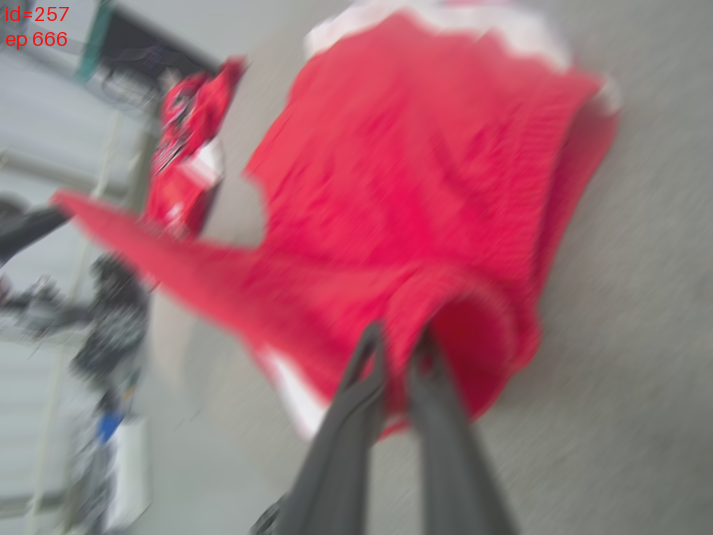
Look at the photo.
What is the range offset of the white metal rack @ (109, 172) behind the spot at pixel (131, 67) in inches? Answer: about 33.4 in
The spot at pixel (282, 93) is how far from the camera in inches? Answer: about 14.8 in
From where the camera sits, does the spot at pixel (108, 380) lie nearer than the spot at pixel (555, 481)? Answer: no
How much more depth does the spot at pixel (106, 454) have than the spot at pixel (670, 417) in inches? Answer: about 58.3 in
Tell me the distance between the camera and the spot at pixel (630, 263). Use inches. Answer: about 4.9 in
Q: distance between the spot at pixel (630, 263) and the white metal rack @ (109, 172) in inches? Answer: about 101.9 in
